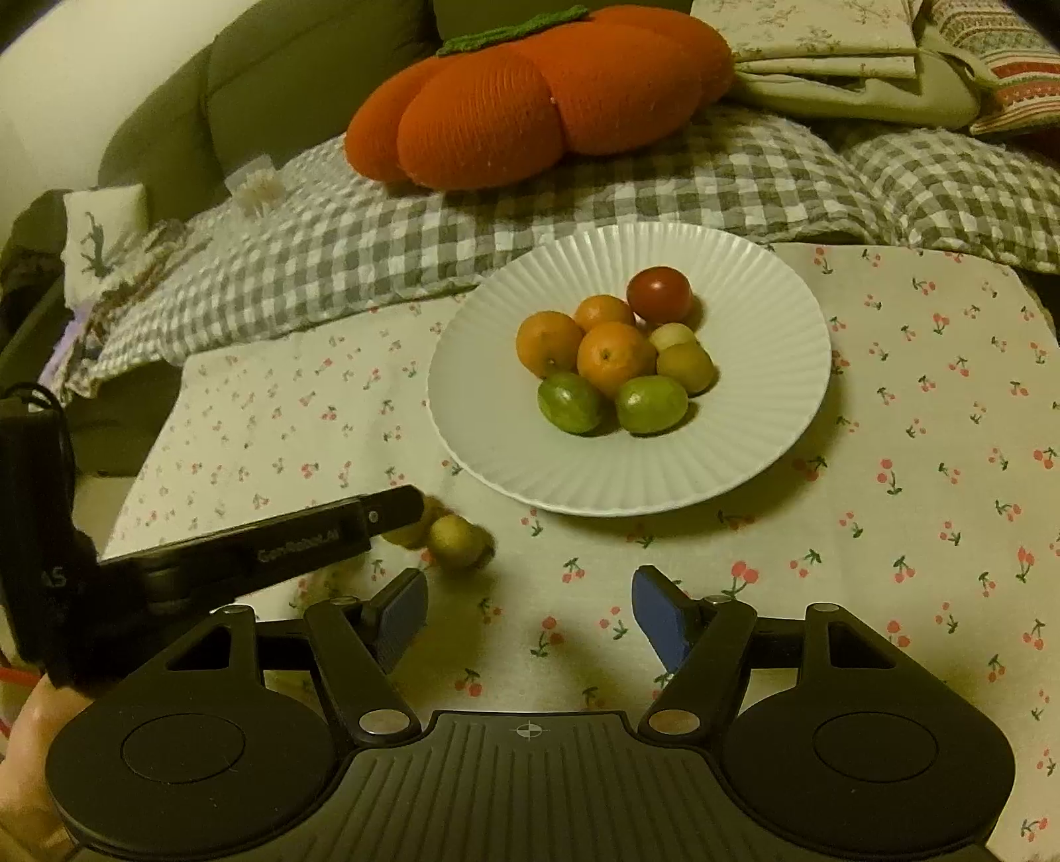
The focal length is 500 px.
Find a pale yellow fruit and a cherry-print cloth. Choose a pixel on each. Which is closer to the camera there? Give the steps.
Pale yellow fruit: at (458, 543), depth ≈ 22.9 cm
Cherry-print cloth: at (914, 507), depth ≈ 18.0 cm
Depths: 18.0 < 22.9
Closer to the camera: cherry-print cloth
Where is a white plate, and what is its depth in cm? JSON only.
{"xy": [763, 330], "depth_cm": 23.6}
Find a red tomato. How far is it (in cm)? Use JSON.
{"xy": [660, 294], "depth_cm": 25.4}
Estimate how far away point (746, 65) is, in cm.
34.6
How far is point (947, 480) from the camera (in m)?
0.18
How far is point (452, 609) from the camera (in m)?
0.23
